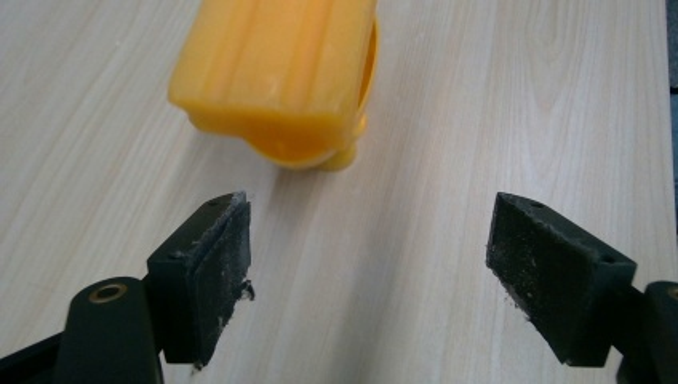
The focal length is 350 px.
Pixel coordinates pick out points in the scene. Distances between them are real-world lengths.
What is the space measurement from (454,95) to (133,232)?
0.213 m

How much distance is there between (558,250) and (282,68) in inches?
4.09

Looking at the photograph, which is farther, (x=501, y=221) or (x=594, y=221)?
(x=594, y=221)

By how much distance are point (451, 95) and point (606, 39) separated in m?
0.111

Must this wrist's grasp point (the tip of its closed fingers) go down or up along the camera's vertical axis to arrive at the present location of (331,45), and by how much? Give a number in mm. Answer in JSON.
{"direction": "up", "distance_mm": 62}

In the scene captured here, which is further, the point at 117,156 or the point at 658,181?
the point at 117,156

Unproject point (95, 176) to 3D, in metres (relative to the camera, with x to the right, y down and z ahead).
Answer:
(-0.155, -0.010, 0.219)

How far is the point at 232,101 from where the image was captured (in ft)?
0.413

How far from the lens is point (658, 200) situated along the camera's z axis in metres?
0.188

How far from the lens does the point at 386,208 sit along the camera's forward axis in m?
0.197

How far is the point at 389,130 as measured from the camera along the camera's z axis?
21.5 cm

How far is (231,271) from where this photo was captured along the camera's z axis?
0.272ft

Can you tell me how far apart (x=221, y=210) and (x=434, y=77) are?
0.186 meters

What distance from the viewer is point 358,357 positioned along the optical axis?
0.565 ft

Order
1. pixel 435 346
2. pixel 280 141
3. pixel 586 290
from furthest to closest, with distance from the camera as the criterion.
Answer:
pixel 435 346
pixel 280 141
pixel 586 290

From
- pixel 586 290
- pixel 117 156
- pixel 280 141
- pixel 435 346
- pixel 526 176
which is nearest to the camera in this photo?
pixel 586 290

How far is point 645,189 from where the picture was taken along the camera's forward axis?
0.190 meters

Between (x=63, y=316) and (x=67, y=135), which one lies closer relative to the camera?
(x=63, y=316)

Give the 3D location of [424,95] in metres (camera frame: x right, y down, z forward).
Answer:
(0.054, -0.062, 0.221)

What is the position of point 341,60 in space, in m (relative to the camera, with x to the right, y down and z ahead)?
(0.001, -0.049, 0.127)

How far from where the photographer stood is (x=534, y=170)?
199 mm

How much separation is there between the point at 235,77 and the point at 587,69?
0.720ft

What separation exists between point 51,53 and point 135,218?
161mm

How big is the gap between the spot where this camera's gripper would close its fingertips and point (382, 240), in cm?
8.1

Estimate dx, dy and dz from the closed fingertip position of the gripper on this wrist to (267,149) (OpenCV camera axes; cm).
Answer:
(-4.0, -2.6, 3.5)

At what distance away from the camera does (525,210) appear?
8.4 cm

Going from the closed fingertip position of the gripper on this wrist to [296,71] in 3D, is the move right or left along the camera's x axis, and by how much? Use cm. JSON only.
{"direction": "left", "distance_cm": 2.5}
